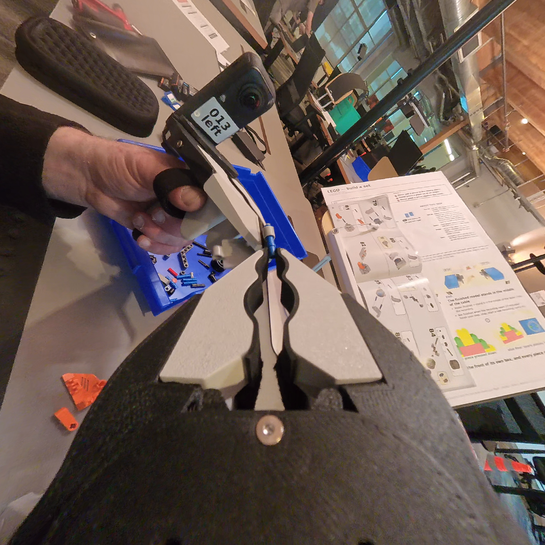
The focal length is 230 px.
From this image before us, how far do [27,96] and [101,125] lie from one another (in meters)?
0.085

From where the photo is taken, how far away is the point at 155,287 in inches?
10.95

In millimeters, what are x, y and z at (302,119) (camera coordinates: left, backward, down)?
(-311, -2350, -1568)

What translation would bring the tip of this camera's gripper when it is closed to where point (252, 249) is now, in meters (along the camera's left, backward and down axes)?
(0.016, -0.021, -0.003)

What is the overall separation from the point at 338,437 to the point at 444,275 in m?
0.464

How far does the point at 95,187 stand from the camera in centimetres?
20.6

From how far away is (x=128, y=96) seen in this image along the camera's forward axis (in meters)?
0.403

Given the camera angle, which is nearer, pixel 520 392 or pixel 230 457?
pixel 230 457

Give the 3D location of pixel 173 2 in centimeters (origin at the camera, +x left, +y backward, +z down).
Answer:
(37.1, -85.8, -101.2)

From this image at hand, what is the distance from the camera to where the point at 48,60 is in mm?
325

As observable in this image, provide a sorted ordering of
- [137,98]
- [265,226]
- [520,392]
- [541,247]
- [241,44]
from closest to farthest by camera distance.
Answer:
[265,226] → [520,392] → [137,98] → [241,44] → [541,247]

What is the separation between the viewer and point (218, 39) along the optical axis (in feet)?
3.364

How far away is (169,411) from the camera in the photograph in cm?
5.6

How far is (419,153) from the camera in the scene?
168.0 centimetres

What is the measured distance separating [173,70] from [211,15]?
2.927ft

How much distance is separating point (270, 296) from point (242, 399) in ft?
0.680

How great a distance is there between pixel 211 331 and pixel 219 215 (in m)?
0.115

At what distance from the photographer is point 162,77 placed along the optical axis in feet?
1.876

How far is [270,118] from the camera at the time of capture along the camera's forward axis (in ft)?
3.458

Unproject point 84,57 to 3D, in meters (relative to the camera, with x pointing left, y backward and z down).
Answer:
(0.305, -0.372, -0.350)

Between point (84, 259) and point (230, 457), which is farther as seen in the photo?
point (84, 259)

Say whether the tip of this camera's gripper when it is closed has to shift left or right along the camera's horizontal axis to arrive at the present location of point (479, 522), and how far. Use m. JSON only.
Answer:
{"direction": "right", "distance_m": 0.034}

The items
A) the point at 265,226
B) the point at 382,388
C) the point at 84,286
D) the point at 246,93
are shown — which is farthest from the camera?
the point at 84,286

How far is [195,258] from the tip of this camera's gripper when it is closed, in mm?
282

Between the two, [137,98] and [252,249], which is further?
[137,98]

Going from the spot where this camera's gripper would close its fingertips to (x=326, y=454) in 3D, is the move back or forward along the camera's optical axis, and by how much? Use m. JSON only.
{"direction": "back", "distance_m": 0.107}
